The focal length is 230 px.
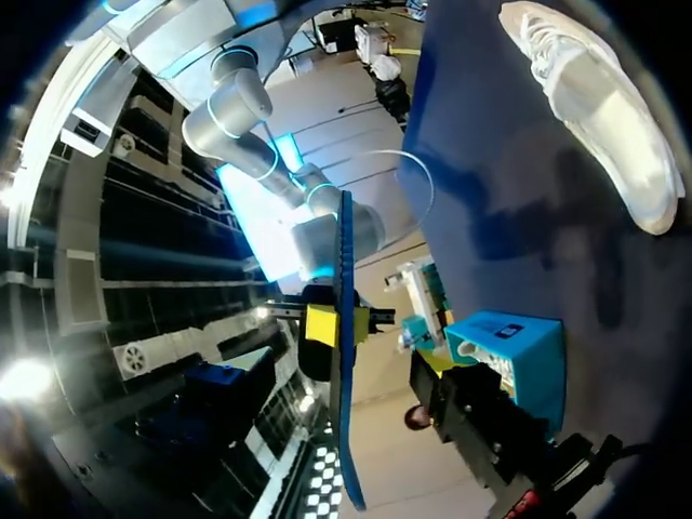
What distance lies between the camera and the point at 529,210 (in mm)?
297

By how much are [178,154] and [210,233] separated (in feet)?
8.535

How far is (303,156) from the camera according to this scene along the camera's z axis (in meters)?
2.139

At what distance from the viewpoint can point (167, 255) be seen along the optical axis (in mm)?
3958

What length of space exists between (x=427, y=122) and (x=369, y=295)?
74.81 inches

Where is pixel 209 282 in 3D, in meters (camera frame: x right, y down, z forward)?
(-3.319, 0.437, 4.941)

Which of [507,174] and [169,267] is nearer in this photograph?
[507,174]

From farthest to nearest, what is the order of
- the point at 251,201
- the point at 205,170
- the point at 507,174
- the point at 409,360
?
the point at 205,170
the point at 409,360
the point at 251,201
the point at 507,174

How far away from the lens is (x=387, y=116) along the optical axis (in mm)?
2069

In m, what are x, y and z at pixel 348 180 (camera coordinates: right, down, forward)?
(0.048, -0.834, 2.139)

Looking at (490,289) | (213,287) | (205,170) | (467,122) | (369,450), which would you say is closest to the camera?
(467,122)

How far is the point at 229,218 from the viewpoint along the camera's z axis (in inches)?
248.33

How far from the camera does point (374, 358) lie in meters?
2.368

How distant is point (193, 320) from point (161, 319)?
79.9 centimetres

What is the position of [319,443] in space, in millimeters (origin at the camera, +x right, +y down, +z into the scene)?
(-765, 5628, 5558)

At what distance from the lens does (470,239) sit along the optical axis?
56.2 centimetres

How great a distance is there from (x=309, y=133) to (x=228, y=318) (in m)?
4.783

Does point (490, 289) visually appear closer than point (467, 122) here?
No

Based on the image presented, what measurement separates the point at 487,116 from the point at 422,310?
1.673m

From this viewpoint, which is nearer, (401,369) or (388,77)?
(388,77)

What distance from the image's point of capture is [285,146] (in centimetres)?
149.9

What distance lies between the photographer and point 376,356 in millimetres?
2363

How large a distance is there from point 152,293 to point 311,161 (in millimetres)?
4127
